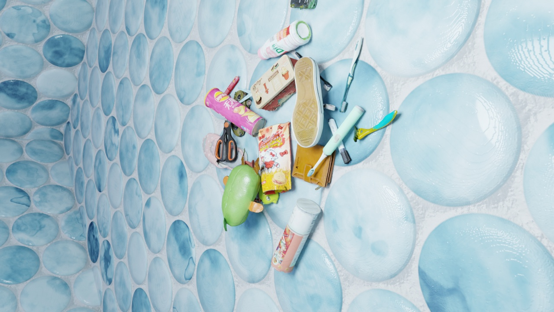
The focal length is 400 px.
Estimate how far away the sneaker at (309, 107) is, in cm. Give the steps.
Edges: (309, 57), (305, 147)
Actual span across the line of sight ≈ 23.9 cm
Span in the image = √((309 − 305)² + (147 − 57)²) = 90 px
Depth = focal length × actual span / span in the image = 400 × 23.9 / 90 = 106.2 cm
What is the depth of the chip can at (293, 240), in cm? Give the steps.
Edges: (311, 200), (277, 270)
Actual span across the line of sight ≈ 21.8 cm
Span in the image = √((311 − 277)² + (270 − 200)²) = 78 px
Depth = focal length × actual span / span in the image = 400 × 21.8 / 78 = 111.8 cm
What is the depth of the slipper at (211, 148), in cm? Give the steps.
Edges: (203, 140), (242, 163)
Actual span across the line of sight ≈ 16.3 cm
Span in the image = √((242 − 203)² + (163 − 140)²) = 45 px
Depth = focal length × actual span / span in the image = 400 × 16.3 / 45 = 144.9 cm
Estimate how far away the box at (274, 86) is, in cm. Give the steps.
Edges: (254, 102), (297, 60)
Actual span across the line of sight ≈ 17.4 cm
Span in the image = √((297 − 254)² + (102 − 60)²) = 60 px
Depth = focal length × actual span / span in the image = 400 × 17.4 / 60 = 116.0 cm
